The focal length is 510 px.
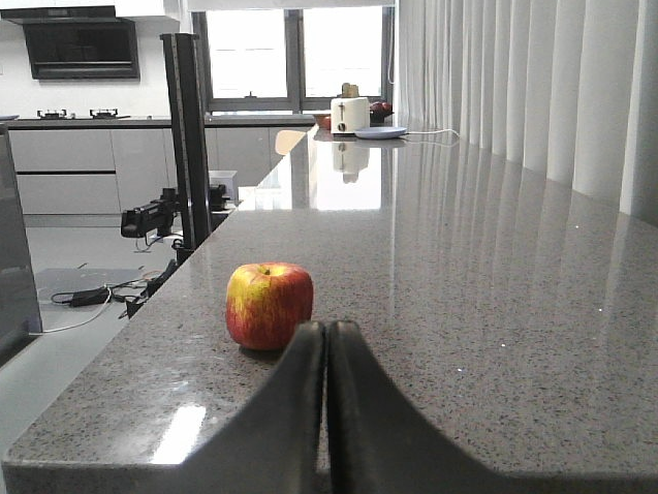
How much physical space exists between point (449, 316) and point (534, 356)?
3.52 inches

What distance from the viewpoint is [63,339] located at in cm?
234.1

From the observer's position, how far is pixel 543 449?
1.007 ft

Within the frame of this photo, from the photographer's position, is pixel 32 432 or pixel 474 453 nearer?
pixel 474 453

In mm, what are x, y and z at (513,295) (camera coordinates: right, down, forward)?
(189, 49, 527)

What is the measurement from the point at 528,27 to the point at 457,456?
145.4 centimetres

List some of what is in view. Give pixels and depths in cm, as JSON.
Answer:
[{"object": "apple", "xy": [269, 305], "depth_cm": 39.2}, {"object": "blue plate", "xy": [381, 131], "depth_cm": 216.9}, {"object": "speckled grey stone bench", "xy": [483, 309], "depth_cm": 49.6}, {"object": "white toaster", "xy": [352, 114], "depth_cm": 231.6}]

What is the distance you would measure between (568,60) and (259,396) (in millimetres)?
1167

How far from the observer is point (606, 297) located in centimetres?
51.8

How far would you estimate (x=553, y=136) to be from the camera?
116.1 cm

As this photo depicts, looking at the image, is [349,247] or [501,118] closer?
[349,247]

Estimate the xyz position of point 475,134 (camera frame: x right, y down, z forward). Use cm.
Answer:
(53.2, -40.8, 184.9)

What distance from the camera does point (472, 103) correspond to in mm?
1845

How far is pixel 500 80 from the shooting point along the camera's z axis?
1.536 metres

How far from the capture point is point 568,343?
428 mm

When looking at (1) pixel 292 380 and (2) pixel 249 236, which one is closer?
(1) pixel 292 380

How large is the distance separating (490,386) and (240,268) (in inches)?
8.33

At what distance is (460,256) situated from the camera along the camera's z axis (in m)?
0.650
